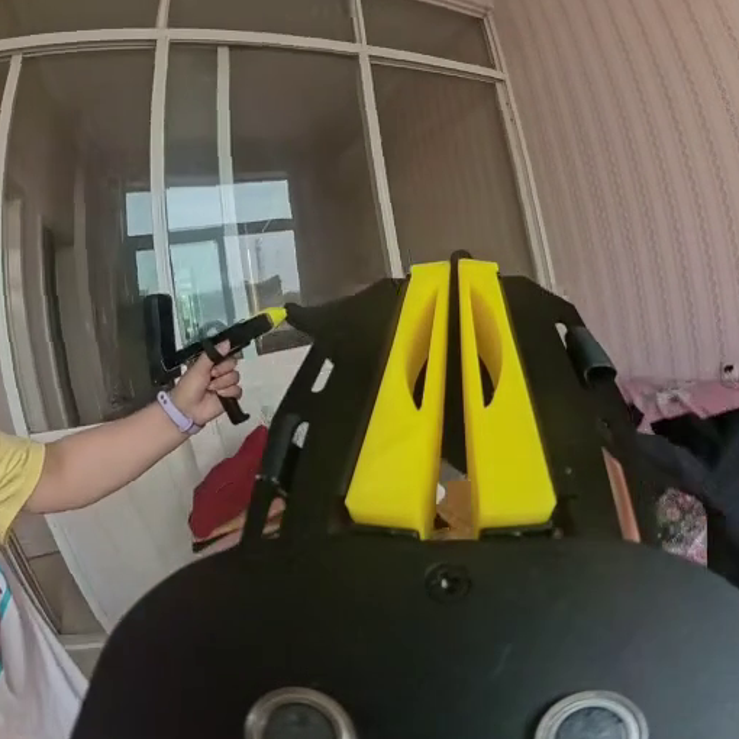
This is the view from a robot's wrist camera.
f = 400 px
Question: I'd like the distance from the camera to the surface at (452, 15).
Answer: Depth: 185.7 centimetres.

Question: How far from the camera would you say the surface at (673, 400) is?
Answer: 147.5 centimetres from the camera.

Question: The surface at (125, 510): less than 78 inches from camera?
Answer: Yes

